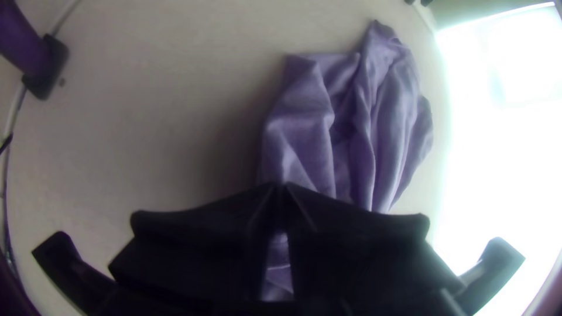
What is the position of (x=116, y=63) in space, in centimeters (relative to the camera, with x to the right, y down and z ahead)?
(-11.7, -5.0, 9.9)

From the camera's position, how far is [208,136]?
13.1 centimetres

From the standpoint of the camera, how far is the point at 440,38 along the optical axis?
1.798 ft

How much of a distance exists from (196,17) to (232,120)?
91 mm

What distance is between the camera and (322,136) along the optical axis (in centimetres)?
12.0

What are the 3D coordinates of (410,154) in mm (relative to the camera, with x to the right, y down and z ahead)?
(183, 28, 242)

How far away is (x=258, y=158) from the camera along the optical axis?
147mm

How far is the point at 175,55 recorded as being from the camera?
12.2 cm

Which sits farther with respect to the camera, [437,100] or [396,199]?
[437,100]

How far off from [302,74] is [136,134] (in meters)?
0.12

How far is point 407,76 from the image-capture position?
0.25 m

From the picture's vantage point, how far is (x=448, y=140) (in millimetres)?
402

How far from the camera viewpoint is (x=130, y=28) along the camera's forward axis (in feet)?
0.34

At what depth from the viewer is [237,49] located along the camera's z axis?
14.6 cm

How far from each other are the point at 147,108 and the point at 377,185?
19.6cm

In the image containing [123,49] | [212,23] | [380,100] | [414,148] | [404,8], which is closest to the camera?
[123,49]

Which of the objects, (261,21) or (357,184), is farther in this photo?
(261,21)

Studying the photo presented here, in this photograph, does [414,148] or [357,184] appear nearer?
[357,184]

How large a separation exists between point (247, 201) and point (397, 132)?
0.18 meters

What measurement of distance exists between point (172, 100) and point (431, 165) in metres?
0.43

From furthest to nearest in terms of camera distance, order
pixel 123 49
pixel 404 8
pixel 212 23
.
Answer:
pixel 404 8, pixel 212 23, pixel 123 49

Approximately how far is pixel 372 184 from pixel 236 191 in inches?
3.80

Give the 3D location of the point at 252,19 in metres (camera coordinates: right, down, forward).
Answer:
(-0.026, -0.100, 0.154)
